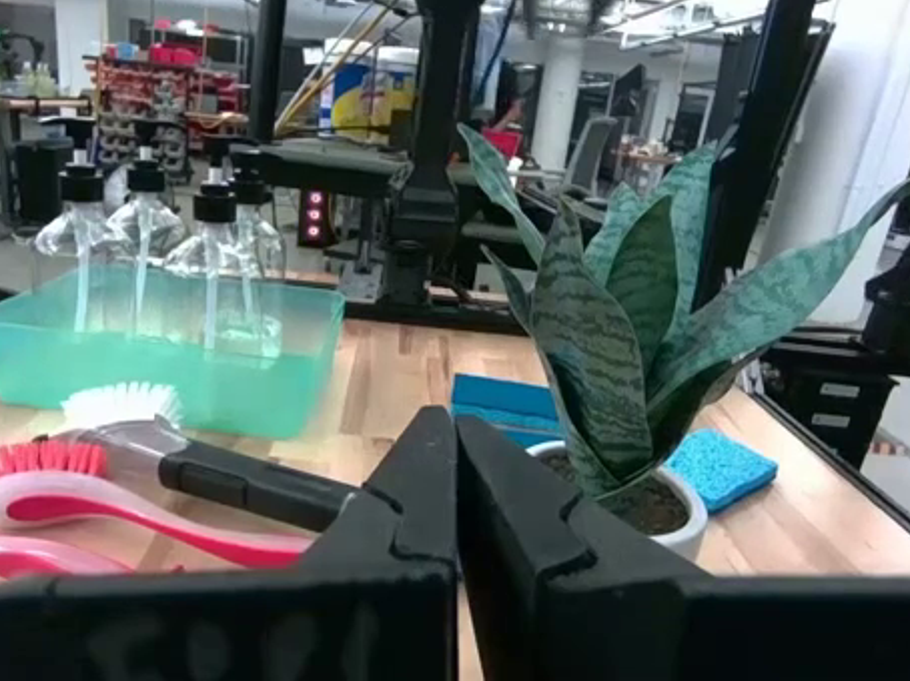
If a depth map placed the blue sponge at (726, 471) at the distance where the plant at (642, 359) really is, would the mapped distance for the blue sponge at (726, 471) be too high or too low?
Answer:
Too low.
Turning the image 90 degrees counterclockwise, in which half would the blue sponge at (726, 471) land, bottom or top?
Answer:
Top.
